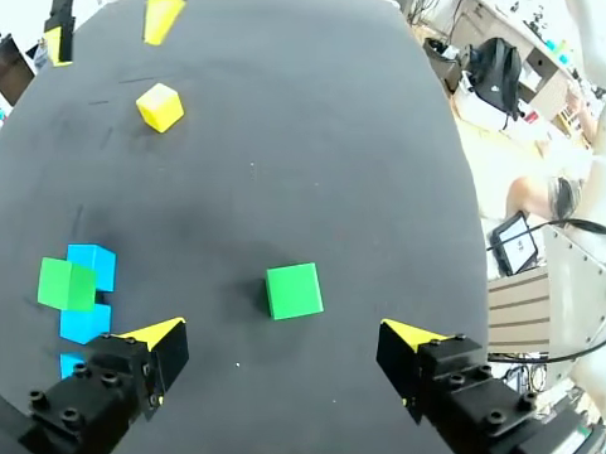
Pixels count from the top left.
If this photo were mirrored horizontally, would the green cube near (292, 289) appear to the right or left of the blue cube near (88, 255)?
left

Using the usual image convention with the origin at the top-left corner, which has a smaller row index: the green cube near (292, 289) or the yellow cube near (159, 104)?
the yellow cube

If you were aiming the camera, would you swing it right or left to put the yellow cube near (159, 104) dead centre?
left

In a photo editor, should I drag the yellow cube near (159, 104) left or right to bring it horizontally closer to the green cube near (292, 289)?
right

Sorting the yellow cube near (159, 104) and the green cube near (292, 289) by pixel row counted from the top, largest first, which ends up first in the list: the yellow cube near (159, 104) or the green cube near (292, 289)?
the green cube

